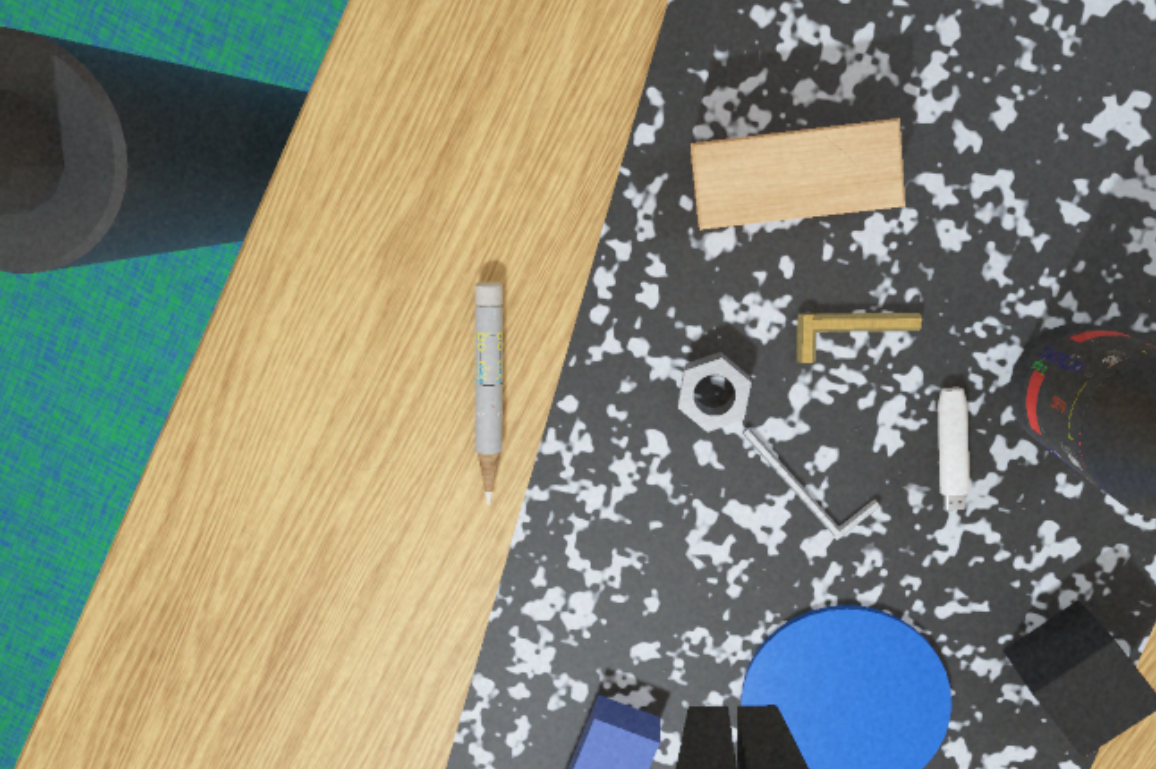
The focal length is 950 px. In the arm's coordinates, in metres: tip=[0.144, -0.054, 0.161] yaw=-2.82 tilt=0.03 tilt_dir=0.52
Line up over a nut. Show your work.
Nut: at (723, 412)
Going straight down, the gripper lands at: (701, 368)
Gap right in the picture ≈ 0.008 m
Gap up in the picture ≈ -0.017 m
Picture right, in the arm's axes = (cos(yaw), sin(yaw)) = (cos(-2.82), sin(-2.82)) = (-0.949, -0.316)
Picture up, in the arm's axes = (-sin(yaw), cos(yaw)) = (0.316, -0.949)
Move = gap right × picture right + gap up × picture up = 0.008 × (-0.949, -0.316) + (-0.017) × (0.316, -0.949) = (-0.013, 0.014) m
Goal = tip + move = (0.144, -0.054) + (-0.013, 0.014) = (0.131, -0.040) m
Length of the move = √((-0.013)² + 0.014²) = 0.019 m
Lined up before moving (within 0.02 m)? 0.019 < 0.02, so yes
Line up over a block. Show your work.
Block: at (799, 174)
Going straight down, the gripper lands at: (701, 368)
Gap right in the picture ≈ 0.034 m
Gap up in the picture ≈ 0.072 m
Picture right, in the arm's axes = (cos(yaw), sin(yaw)) = (cos(-2.82), sin(-2.82)) = (-0.949, -0.316)
Picture up, in the arm's axes = (-sin(yaw), cos(yaw)) = (0.316, -0.949)
Move = gap right × picture right + gap up × picture up = 0.034 × (-0.949, -0.316) + 0.072 × (0.316, -0.949) = (-0.010, -0.079) m
Goal = tip + move = (0.144, -0.054) + (-0.010, -0.079) = (0.134, -0.133) m
Length of the move = √((-0.010)² + (-0.079)²) = 0.080 m
Lined up before moving (within 0.02 m)? 0.080 ≥ 0.02, so no
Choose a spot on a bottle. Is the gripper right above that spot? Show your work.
Bottle: at (1151, 426)
Going straight down, the gripper lands at: (701, 368)
Gap right in the picture ≈ 0.131 m
Gap up in the picture ≈ -0.003 m
Picture right, in the arm's axes = (cos(yaw), sin(yaw)) = (cos(-2.82), sin(-2.82)) = (-0.949, -0.316)
Picture up, in the arm's axes = (-sin(yaw), cos(yaw)) = (0.316, -0.949)
Move = gap right × picture right + gap up × picture up = 0.131 × (-0.949, -0.316) + (-0.003) × (0.316, -0.949) = (-0.125, -0.039) m
Goal = tip + move = (0.144, -0.054) + (-0.125, -0.039) = (0.019, -0.093) m
Length of the move = √((-0.125)² + (-0.039)²) = 0.131 m
Lined up (within 0.02 m)? 0.131 ≥ 0.02, so no
